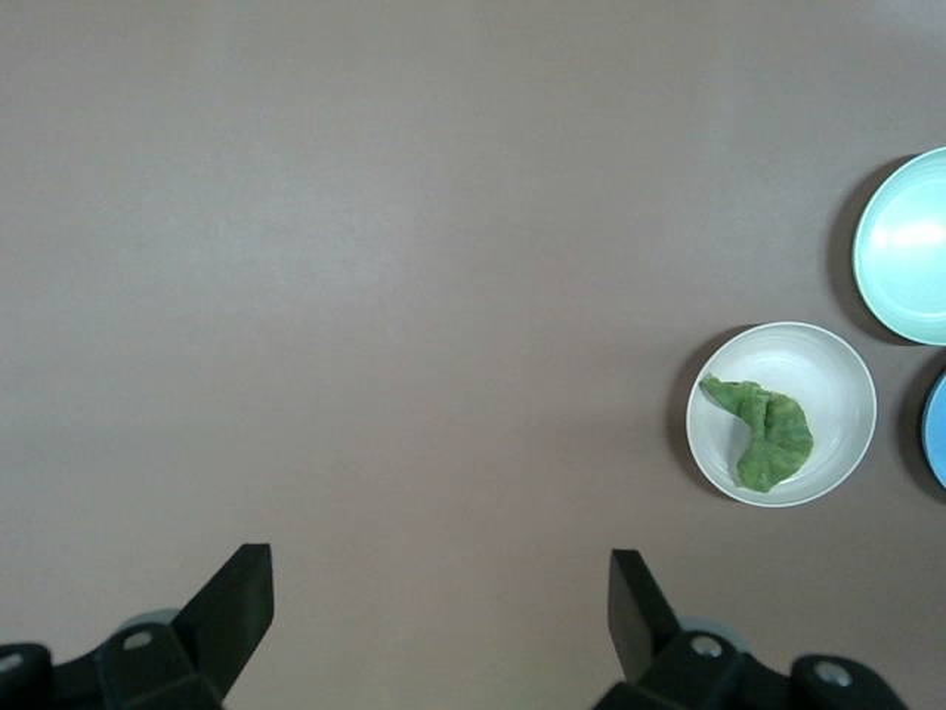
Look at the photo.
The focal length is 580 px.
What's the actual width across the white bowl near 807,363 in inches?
7.7 inches
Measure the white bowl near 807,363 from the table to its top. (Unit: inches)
0.9 inches
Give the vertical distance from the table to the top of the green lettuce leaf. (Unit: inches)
1.2 inches
